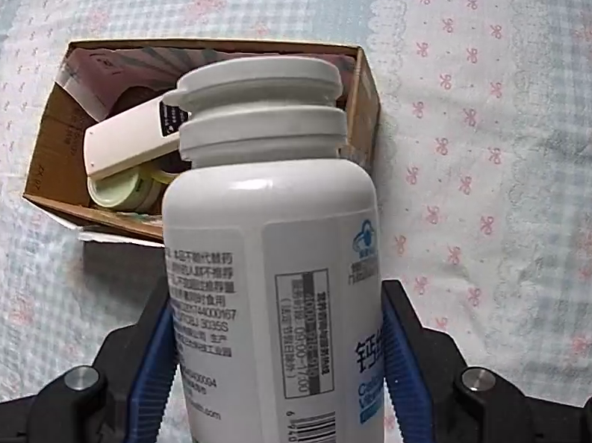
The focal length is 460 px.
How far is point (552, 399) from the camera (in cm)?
28.3
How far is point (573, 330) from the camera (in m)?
0.29
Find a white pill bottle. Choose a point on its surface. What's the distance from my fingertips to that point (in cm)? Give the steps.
Where the fingertips would meet: pixel (279, 295), depth ≈ 12.9 cm
White pill bottle: pixel (269, 225), depth ≈ 8.7 cm
Ahead = object depth - fingertip depth = 8.7 - 12.9 = -4.2 cm
Right of the fingertips ≈ -0.2 cm
Down from the fingertips ≈ -2.6 cm
Straight-line distance = √(ahead² + right² + down²) = √((-4.2)² + (-0.2)² + (-2.6)²) = 4.9 cm
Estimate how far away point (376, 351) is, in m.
0.10
